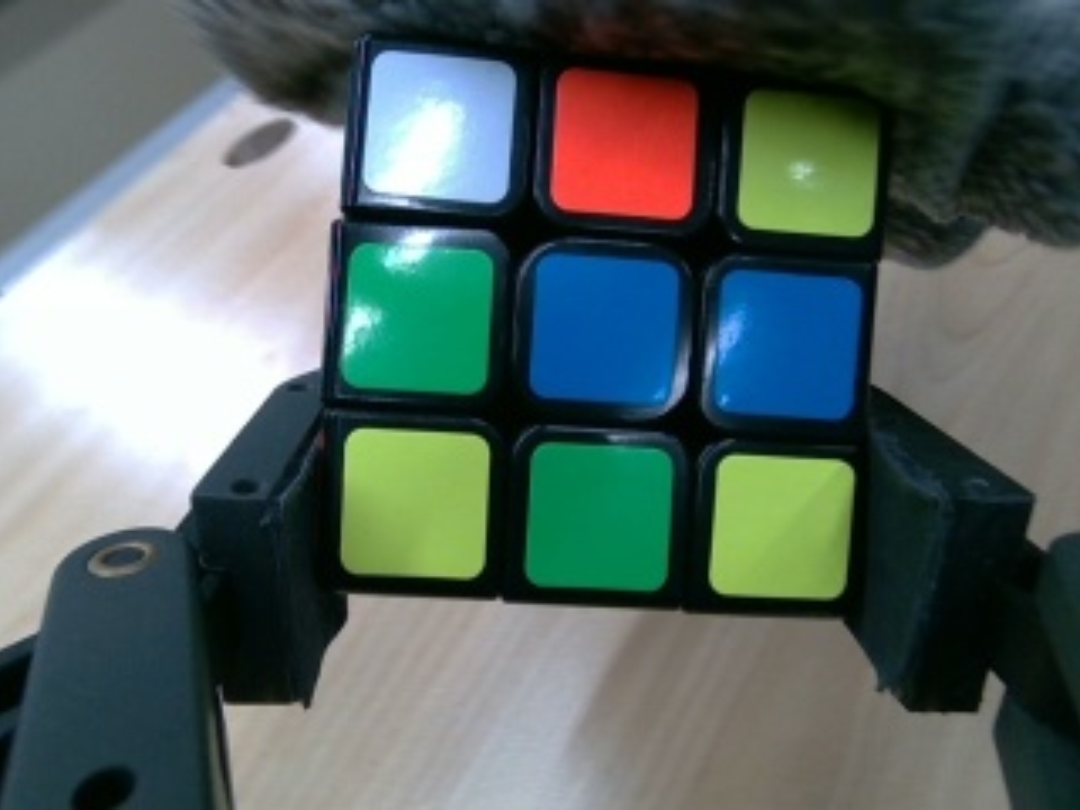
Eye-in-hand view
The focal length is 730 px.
Input: To grasp the multicoloured puzzle cube at (609, 237), what opening width is needed?
A) 18.6 centimeters
B) 10.7 centimeters
C) 32.4 centimeters
D) 6.1 centimeters
Output: D
